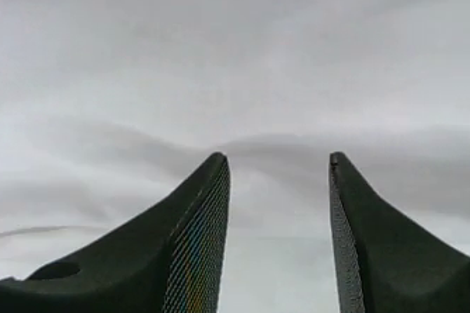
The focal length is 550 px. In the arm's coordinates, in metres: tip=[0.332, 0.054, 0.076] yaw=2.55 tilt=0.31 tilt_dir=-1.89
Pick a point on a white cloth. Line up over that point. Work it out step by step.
White cloth: at (24, 111)
Spot straight below the gripper: (295, 54)
Gap right in the image: about -0.112 m
Gap up in the image: about -0.031 m
Image right, in the arm's axes = (cos(yaw), sin(yaw)) = (cos(2.55), sin(2.55)) = (-0.830, 0.558)
Image up, in the arm's axes = (-sin(yaw), cos(yaw)) = (-0.558, -0.830)
Move = gap right * image right + gap up * image up = -0.112 * (-0.830, 0.558) + (-0.031) * (-0.558, -0.830) = (0.110, -0.037) m
New position = tip + move = (0.332, 0.054) + (0.110, -0.037) = (0.442, 0.017) m
Length of the move = sqrt(0.110^2 + (-0.037)^2) = 0.116 m
Lined up before moving (within 0.02 m)? 0.116 >= 0.02, so no
